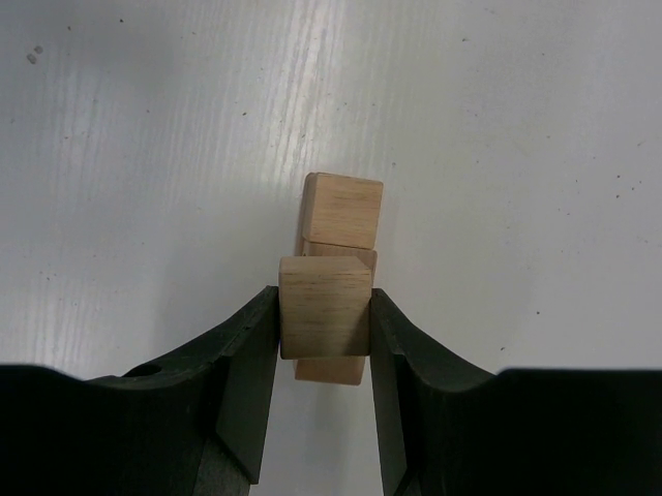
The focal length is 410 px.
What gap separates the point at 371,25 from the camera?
0.210 meters

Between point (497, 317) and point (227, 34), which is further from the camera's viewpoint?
point (497, 317)

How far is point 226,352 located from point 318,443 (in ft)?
0.548

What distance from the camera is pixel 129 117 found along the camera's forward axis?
19.5 centimetres

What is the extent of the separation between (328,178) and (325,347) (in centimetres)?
7.2

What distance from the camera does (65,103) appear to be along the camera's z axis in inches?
7.47

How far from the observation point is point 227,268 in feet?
0.686

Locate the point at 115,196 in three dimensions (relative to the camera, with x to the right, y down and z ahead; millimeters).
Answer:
(-110, -24, 197)

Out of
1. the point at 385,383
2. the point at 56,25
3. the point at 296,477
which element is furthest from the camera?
the point at 296,477

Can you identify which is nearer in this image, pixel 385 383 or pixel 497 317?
pixel 385 383

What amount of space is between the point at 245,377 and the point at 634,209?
0.259 metres

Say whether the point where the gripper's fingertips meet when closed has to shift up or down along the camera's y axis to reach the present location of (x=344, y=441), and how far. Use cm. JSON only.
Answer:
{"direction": "down", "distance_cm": 9.2}

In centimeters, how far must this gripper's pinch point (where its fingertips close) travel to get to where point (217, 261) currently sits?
8.3

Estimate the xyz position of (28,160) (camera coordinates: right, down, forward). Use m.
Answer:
(-0.147, -0.040, 0.189)

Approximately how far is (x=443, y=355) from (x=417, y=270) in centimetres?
14.3

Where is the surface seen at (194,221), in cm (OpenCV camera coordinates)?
(-7.3, -1.2, 20.4)

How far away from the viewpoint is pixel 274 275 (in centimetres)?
21.3

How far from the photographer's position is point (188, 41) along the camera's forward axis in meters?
0.196

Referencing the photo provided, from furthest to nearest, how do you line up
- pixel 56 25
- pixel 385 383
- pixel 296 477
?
1. pixel 296 477
2. pixel 56 25
3. pixel 385 383

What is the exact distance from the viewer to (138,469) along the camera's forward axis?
0.052 meters

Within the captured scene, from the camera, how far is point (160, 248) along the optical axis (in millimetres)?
203

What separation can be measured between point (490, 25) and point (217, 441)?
0.783 feet

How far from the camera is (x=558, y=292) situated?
0.796 ft

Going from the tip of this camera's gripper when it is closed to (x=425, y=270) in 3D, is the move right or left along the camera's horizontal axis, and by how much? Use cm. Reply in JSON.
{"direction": "right", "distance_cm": 5.4}

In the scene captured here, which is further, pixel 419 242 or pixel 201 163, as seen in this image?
pixel 419 242

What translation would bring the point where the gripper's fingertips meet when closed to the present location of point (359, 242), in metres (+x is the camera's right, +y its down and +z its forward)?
(0.014, -0.020, 0.026)

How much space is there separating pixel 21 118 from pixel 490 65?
23.8cm
